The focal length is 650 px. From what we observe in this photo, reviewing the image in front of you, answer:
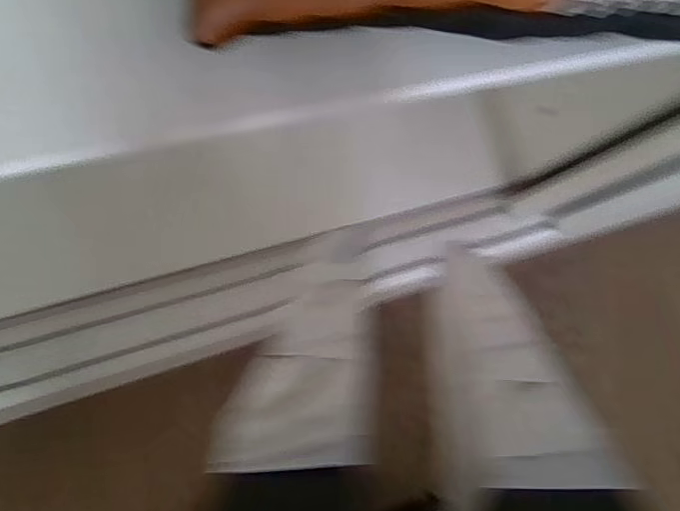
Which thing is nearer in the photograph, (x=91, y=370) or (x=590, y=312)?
(x=91, y=370)

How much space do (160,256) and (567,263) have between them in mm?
657

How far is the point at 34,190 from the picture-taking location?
2.337ft

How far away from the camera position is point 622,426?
1.045 metres

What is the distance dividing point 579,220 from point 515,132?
0.154 metres

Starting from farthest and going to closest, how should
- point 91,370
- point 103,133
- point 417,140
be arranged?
point 417,140
point 91,370
point 103,133

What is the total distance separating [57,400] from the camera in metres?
0.683

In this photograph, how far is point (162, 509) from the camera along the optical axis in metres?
0.756

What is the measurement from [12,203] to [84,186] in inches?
2.99

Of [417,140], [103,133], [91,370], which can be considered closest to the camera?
[103,133]

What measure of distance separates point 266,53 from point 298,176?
0.496 metres

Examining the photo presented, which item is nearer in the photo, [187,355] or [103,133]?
[103,133]

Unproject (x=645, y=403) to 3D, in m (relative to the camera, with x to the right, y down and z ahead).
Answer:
(0.503, 0.244, 1.073)

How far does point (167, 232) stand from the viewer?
75.7cm

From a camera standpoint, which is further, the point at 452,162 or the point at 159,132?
the point at 452,162

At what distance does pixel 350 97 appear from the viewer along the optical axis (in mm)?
353

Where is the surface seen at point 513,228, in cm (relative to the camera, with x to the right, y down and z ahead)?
(25.0, -3.8, 95.2)

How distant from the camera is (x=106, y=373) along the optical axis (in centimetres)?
70.5

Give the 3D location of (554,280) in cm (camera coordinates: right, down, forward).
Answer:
(34.2, 4.1, 104.9)

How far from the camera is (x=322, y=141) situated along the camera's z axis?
2.814ft

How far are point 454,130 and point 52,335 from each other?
59.4cm

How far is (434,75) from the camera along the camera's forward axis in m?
0.376

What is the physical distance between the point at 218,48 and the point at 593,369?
0.900 metres
